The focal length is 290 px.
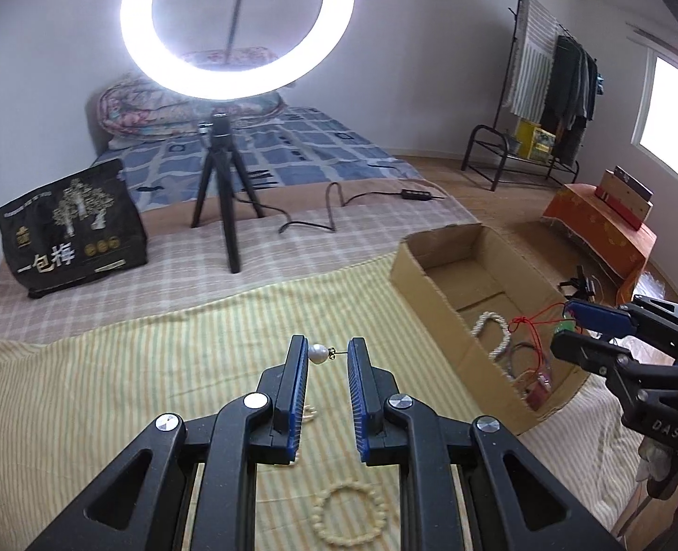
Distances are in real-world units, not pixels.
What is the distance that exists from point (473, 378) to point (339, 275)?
202 mm

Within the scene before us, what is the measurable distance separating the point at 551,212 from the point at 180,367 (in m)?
1.815

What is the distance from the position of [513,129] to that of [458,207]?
184.2 cm

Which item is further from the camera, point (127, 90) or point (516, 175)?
point (516, 175)

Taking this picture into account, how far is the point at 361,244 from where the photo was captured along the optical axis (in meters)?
0.428

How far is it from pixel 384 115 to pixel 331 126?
0.751 metres

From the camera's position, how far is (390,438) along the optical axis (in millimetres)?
70

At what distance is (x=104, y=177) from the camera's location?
0.256m

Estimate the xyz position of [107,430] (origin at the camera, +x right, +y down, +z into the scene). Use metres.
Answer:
(-0.208, 0.143, 0.170)

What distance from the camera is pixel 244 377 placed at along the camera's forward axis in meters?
0.246

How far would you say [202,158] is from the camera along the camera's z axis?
673 mm

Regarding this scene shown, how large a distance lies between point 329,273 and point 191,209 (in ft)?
0.929

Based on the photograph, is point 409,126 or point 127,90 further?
point 409,126

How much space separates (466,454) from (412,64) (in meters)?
1.955

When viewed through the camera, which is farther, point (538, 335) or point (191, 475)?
point (538, 335)

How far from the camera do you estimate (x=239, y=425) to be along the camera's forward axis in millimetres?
66

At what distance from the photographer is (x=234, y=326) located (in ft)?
0.937

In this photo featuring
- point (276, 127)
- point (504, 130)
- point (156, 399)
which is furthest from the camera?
point (504, 130)

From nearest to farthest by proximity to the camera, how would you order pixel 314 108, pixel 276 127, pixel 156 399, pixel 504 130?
pixel 156 399
pixel 276 127
pixel 314 108
pixel 504 130

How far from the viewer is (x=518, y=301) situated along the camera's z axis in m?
0.352

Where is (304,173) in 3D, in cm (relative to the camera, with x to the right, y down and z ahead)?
(-7.9, -23.7, 64.0)

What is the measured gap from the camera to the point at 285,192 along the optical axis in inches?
20.48

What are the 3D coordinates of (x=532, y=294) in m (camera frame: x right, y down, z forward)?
(0.265, 0.027, 0.331)
